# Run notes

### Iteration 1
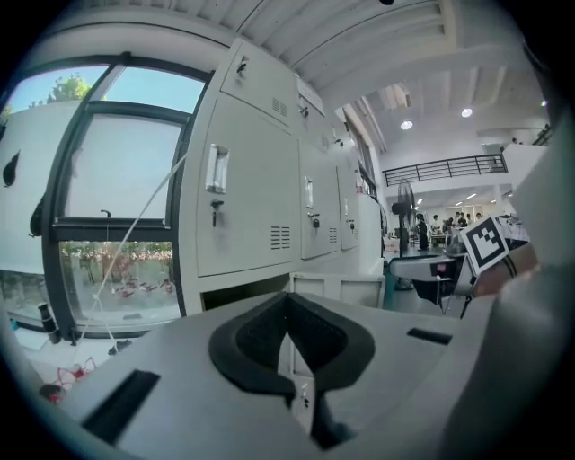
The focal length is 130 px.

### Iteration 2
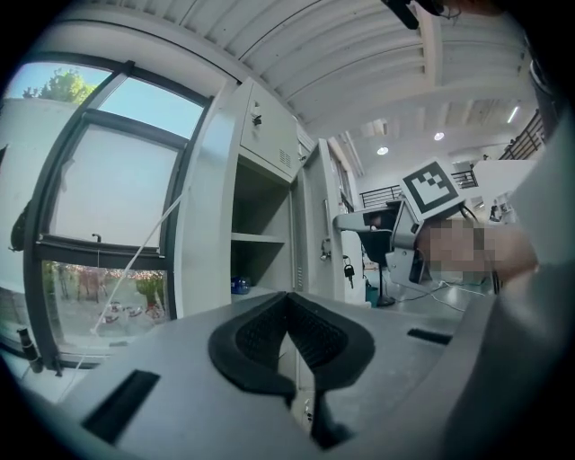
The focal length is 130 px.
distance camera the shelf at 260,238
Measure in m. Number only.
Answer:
0.430
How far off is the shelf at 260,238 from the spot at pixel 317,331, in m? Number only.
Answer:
0.376
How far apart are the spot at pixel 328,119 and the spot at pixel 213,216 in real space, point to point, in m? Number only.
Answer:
2.051
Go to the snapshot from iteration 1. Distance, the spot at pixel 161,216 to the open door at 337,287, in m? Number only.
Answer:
0.991
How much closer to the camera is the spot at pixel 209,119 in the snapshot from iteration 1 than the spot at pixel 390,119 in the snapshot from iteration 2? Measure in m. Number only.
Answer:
3.080
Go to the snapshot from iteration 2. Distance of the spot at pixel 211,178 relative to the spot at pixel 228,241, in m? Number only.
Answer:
0.214
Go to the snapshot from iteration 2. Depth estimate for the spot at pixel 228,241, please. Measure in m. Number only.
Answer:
0.287
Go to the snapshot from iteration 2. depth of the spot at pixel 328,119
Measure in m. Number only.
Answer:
1.535
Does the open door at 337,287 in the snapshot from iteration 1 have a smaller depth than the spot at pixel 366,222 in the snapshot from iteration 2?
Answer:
No.
